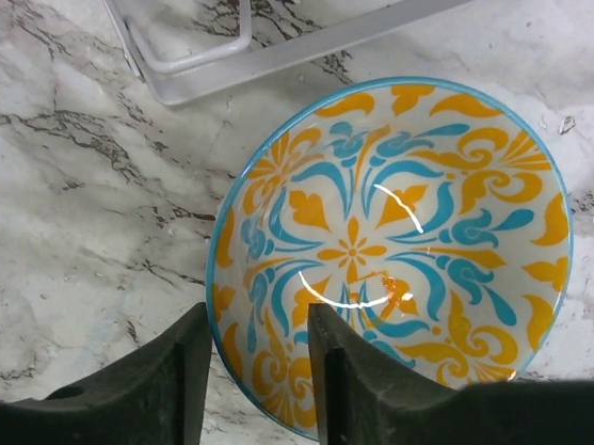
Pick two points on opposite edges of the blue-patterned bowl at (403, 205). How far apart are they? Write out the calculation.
Physical size ≈ 11.6 cm
Edges: (207, 299), (564, 192)
Size in the image = √((564 - 207)² + (299 - 192)²) = 373 px
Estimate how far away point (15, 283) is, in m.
0.164
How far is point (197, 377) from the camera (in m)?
0.114
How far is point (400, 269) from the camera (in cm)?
17.8
